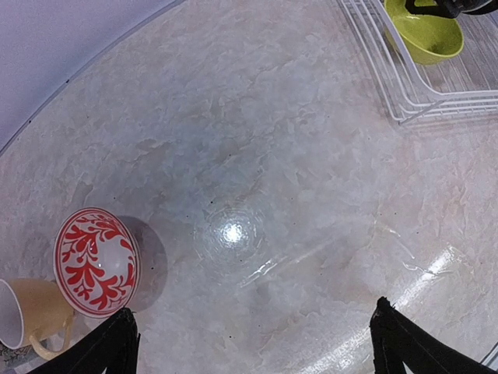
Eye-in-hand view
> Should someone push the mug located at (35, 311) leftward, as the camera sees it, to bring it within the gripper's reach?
No
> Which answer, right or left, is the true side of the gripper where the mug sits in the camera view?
Left
